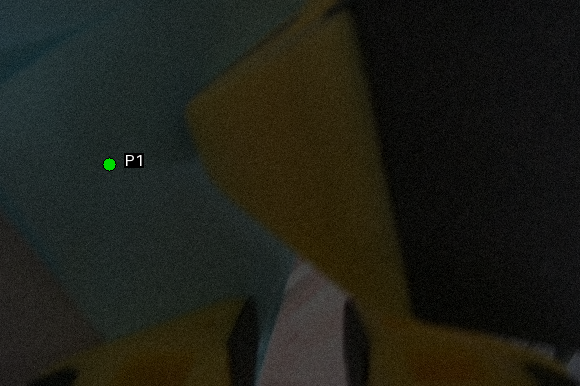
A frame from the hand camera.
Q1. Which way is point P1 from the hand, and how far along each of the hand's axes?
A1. To get to point P1: 2.9 centimetres to the left, 4.1 centimetres up and 0.8 centimetres back.

